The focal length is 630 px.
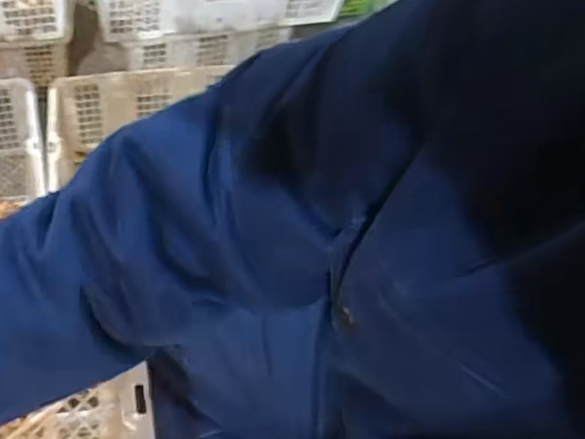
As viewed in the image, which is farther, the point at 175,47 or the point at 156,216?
the point at 175,47

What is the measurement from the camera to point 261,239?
0.330 meters

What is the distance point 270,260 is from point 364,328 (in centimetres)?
7.2

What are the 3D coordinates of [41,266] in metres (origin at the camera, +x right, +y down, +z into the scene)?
(-0.139, 0.026, 0.329)

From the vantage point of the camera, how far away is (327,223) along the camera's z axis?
0.985 ft

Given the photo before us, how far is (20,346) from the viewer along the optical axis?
334 millimetres

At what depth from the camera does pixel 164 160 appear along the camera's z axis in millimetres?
336

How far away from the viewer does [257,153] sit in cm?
29.4

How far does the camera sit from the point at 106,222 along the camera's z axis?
338 mm

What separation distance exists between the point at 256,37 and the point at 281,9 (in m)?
0.074

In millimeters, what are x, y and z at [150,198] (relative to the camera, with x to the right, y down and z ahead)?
(-78, -12, 340)

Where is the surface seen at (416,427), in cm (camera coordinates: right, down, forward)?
(5.0, 8.9, 28.9)

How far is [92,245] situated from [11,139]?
82.8 centimetres

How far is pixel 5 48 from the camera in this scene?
1018 millimetres

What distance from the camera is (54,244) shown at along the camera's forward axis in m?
0.332

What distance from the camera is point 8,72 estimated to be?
3.537ft

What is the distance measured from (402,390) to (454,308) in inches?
2.28

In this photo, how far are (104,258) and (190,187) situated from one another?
0.207ft

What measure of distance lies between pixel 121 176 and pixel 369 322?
0.494ft

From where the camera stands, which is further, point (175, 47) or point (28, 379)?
point (175, 47)
